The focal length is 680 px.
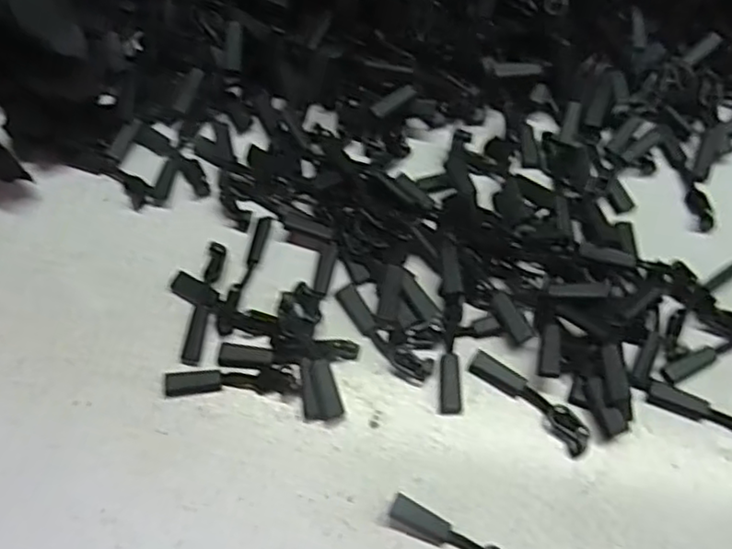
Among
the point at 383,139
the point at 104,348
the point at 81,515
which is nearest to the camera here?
the point at 81,515

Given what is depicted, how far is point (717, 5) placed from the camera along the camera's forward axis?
0.336m

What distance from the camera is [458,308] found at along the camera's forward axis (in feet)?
0.963

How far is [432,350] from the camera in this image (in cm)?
28.4

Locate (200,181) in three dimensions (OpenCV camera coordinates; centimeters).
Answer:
(-8.0, -4.5, 32.2)

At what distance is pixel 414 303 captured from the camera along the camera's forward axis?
289mm

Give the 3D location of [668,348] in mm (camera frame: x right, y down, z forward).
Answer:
(126, 31, 286)

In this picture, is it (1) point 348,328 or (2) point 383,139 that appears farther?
(2) point 383,139

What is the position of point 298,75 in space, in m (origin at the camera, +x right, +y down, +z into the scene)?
(-0.033, -0.097, 0.331)

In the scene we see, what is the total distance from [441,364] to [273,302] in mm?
76

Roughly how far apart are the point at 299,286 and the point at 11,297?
0.420ft

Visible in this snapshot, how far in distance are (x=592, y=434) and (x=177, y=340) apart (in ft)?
0.576

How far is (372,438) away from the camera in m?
0.270

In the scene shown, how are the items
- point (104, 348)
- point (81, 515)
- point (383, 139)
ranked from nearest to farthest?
point (81, 515), point (104, 348), point (383, 139)

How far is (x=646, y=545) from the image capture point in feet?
0.830

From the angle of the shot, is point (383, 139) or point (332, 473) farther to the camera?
point (383, 139)

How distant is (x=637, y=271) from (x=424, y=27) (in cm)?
15.3

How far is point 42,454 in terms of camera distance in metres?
0.264

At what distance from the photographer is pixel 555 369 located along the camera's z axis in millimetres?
273

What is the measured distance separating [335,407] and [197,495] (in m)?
0.063

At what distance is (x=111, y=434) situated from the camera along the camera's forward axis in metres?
0.267

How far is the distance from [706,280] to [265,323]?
192mm

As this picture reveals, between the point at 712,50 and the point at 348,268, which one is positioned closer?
the point at 348,268
